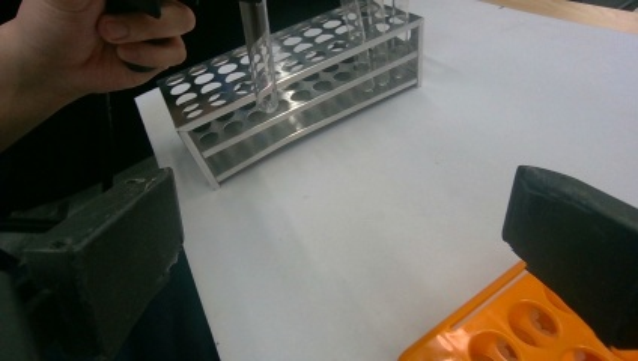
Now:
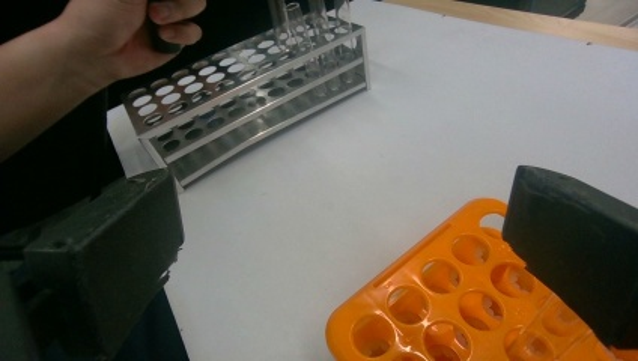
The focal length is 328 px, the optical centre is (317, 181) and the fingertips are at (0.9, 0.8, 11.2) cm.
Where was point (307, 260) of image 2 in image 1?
[355, 277]
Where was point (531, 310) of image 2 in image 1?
out of view
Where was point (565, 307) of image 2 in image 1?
out of view
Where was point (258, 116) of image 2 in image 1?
[299, 112]
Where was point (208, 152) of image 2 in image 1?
[245, 148]
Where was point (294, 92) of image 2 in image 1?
[340, 87]
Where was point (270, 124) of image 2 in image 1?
[311, 120]
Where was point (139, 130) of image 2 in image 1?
[177, 121]
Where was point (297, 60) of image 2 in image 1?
[346, 53]
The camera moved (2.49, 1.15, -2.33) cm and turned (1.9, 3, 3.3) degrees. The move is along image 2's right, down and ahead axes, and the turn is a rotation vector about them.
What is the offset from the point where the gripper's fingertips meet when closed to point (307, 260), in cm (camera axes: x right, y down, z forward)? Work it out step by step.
Match in image 1: (355, 277)
Lens distortion: small
Corrected for the turn = (355, 277) rotated by (-1.9, -3, -3.3) degrees = (344, 287)
Shift in x = 344 - 307 = 37 px
Pixels from centre = 344 - 317 = 27 px
Depth = (focal length × move right - pixels from centre × move ahead) / shift = (328 × 2.49 - 27 × (-2.33)) / 37 = (816.72 - (-62.91)) / 37 = 879.63 / 37 = 23.8 cm
Right of the camera = (x - centre x) × depth / focal length = (307 - 317) × 23.8 / 328 = -0.7 cm
Down from the camera = (y - centre y) × depth / focal length = (260 - 181) × 23.8 / 328 = 5.7 cm
Offset = (right, down, depth) - fingertips = (-0.7, 5.7, 23.8) - (0.9, 0.8, 11.2) = (-1.6, 4.9, 12.6) cm
Would the fingertips close on that exact spot? no
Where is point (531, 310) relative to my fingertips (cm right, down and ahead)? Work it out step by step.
Match in image 1: out of view, so can't triangulate
Estimated depth ≈ 14.2 cm
Right of the camera ≈ 9.4 cm
Down from the camera ≈ 5.7 cm
Offset = (right, down, depth) - fingertips = (9.4, 5.7, 14.2) - (0.9, 0.8, 11.2) = (8.5, 4.9, 3.0) cm
Would the fingertips close on that exact spot? no
